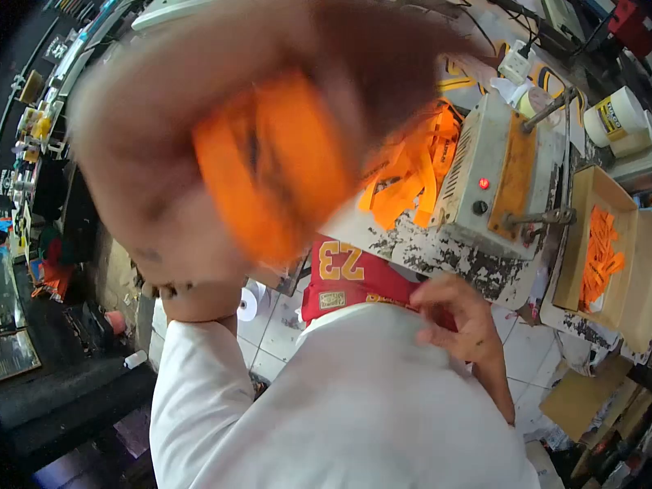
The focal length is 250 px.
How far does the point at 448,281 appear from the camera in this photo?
25.8cm

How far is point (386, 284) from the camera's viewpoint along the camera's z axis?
1.720 feet

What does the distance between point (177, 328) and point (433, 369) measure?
29.4 centimetres

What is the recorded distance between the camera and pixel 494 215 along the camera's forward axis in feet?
0.708

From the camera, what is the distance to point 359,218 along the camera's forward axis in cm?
36.3

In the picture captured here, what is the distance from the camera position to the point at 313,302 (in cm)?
54.8

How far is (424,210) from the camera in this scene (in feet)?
1.141

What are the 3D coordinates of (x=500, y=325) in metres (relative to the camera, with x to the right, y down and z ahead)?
(0.952, 0.449, 1.082)

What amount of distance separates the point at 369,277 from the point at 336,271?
0.238ft

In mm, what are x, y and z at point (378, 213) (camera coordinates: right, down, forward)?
(77, -45, 360)

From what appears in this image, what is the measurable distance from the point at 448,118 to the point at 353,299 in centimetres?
39.5

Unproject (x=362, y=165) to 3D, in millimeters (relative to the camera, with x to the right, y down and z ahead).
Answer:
(54, -117, 359)

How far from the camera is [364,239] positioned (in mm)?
364

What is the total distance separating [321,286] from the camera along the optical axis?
0.552m

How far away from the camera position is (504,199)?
21.3 cm
